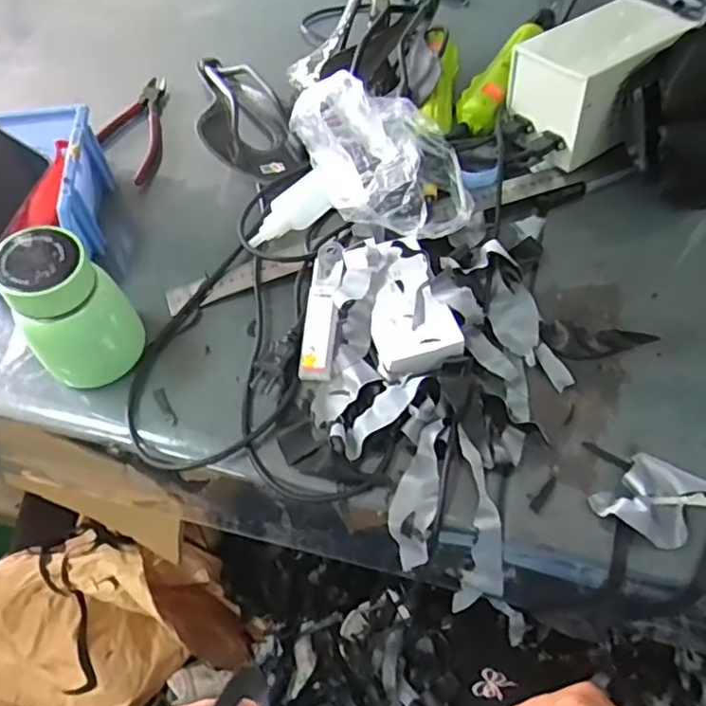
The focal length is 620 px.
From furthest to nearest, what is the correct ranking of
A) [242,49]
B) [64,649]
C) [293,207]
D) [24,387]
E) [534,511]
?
1. [64,649]
2. [242,49]
3. [293,207]
4. [24,387]
5. [534,511]

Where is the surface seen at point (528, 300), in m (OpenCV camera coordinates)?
(0.150, -0.045, 0.536)

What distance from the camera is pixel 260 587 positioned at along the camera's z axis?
1.024 meters

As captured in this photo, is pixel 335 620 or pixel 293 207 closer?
pixel 293 207

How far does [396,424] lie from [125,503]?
0.544 metres

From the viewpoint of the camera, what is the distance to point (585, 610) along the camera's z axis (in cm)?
48.4

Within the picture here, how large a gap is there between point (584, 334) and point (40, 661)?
1004mm

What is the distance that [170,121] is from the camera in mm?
719

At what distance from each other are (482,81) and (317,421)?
39.6 centimetres

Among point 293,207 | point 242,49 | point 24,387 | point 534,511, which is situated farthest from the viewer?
point 242,49

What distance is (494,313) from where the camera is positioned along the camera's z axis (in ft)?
1.743

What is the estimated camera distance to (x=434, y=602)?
615mm

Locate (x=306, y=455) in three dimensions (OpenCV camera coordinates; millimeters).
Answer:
(-35, 78, 473)

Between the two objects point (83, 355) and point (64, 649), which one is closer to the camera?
point (83, 355)

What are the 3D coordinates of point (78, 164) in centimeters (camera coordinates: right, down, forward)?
(-25.0, -17.2, 56.9)

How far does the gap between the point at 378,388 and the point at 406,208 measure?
0.517ft

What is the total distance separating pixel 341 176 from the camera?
22.12 inches

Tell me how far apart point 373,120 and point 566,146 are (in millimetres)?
201

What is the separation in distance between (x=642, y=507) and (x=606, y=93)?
0.359 metres

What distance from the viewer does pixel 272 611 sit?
40.21 inches

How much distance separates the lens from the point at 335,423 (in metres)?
0.477

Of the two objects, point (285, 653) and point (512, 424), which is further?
point (285, 653)

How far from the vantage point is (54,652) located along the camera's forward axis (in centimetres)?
100.4
